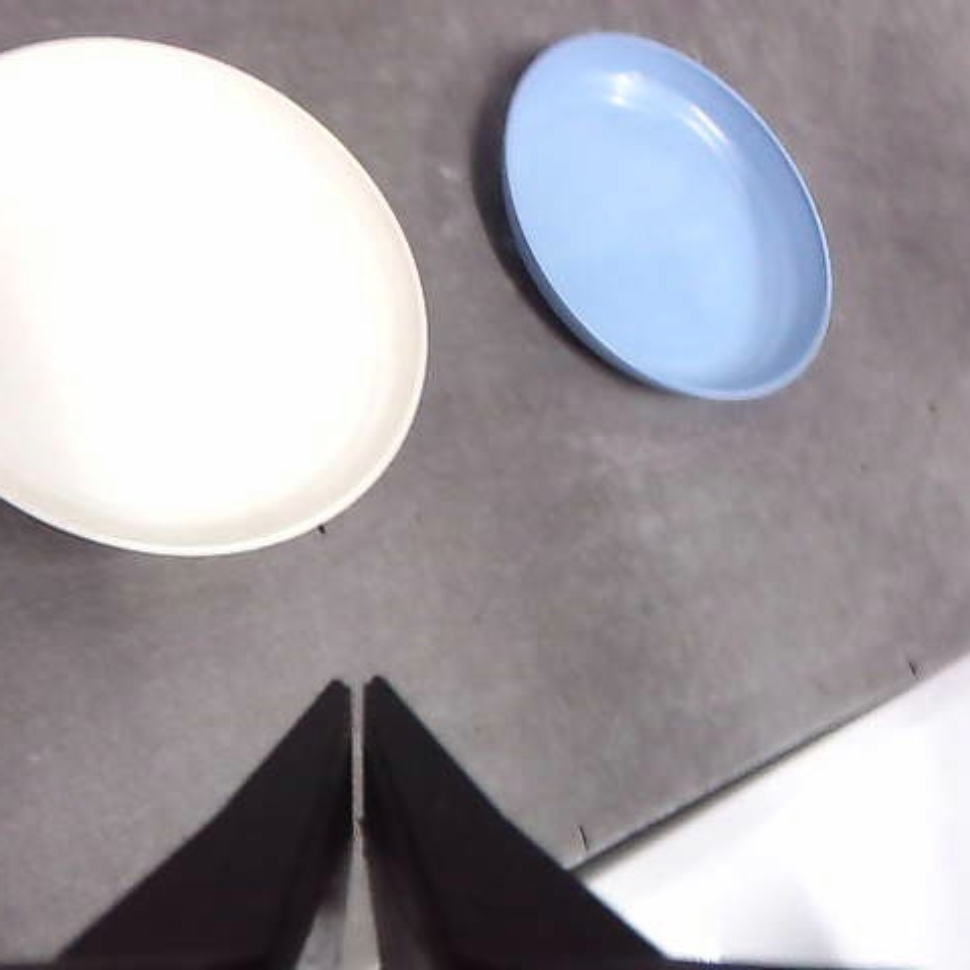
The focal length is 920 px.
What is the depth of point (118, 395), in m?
0.330
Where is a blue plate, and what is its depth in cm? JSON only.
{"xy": [667, 213], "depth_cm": 48.5}
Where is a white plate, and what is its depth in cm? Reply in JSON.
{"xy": [144, 289], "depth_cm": 34.7}
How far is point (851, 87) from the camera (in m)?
0.600
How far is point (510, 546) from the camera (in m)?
0.390
